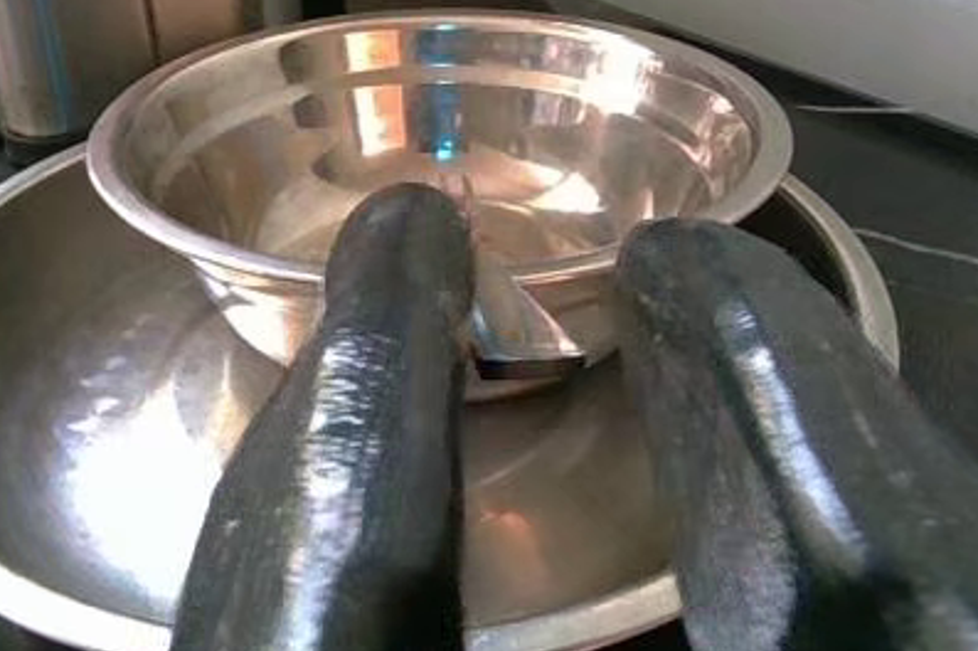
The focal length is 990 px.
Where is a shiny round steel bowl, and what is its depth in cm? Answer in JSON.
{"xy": [585, 131], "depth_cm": 23.8}
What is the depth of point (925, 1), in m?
0.36
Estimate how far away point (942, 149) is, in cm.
32.0
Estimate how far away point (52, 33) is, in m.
0.32
